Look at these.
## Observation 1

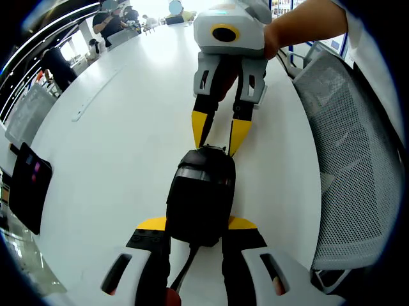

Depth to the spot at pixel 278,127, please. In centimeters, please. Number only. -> 20.7
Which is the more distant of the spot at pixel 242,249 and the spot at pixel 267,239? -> spot at pixel 267,239
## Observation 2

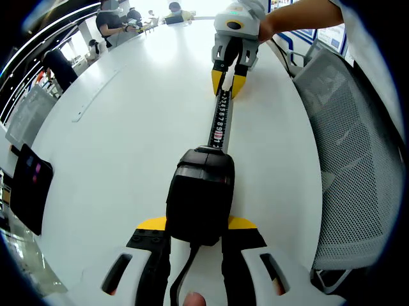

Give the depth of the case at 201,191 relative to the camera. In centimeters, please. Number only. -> 7.9
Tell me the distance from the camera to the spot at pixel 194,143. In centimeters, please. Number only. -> 20.5
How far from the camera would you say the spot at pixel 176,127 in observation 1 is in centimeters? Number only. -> 22.6
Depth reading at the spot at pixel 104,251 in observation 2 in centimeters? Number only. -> 12.7
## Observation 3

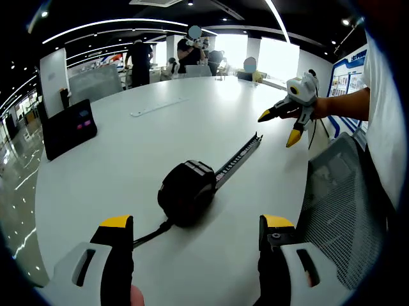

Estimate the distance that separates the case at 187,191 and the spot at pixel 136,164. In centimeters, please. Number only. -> 19.0
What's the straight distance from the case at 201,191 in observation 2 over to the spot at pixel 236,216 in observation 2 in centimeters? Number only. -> 9.7
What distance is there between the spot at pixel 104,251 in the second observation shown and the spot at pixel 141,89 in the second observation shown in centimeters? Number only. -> 34.7
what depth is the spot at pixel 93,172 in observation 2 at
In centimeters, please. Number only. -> 19.1
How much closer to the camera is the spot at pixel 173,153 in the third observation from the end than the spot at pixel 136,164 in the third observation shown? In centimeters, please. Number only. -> 7.9
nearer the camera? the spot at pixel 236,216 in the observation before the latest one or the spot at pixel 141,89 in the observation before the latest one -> spot at pixel 236,216 in the observation before the latest one
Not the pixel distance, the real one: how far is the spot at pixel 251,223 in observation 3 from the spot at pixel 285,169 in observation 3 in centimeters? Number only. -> 18.1
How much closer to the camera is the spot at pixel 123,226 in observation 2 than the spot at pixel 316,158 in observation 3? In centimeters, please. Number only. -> 14.8
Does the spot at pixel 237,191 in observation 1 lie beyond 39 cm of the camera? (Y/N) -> N.
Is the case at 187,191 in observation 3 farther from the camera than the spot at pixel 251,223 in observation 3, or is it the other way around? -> spot at pixel 251,223 in observation 3
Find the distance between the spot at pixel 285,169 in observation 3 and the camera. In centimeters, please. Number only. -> 29.5
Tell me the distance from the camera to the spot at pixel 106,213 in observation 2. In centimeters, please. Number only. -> 15.7
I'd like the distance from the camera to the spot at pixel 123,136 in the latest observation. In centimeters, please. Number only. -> 36.8
